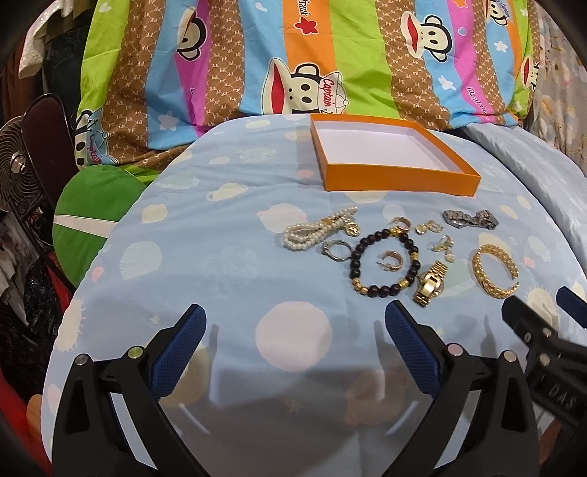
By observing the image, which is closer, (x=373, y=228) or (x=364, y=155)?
(x=373, y=228)

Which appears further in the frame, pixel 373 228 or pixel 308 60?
pixel 308 60

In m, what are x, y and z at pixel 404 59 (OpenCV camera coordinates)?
(0.322, -0.518, 0.437)

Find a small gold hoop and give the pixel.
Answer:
(392,261)

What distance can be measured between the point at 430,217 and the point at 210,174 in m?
0.264

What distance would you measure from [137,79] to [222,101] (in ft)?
0.791

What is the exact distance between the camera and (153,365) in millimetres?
60

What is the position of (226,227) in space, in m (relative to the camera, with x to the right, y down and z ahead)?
(-0.061, -0.010, 0.200)

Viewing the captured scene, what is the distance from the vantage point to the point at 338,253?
175 millimetres

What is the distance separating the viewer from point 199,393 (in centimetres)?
10.2

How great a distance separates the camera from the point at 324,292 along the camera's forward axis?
0.150 meters

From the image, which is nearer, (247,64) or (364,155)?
(364,155)

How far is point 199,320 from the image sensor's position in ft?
0.339

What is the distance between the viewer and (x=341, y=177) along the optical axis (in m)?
0.219

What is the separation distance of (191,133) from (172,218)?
44.2 centimetres

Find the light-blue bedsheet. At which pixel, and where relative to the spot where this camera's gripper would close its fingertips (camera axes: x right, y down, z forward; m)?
(206, 235), offset (-0.079, -0.038, 0.063)

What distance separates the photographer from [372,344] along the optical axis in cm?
12.2

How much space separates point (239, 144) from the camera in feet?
1.106

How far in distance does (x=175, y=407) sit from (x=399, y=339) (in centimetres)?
13.3
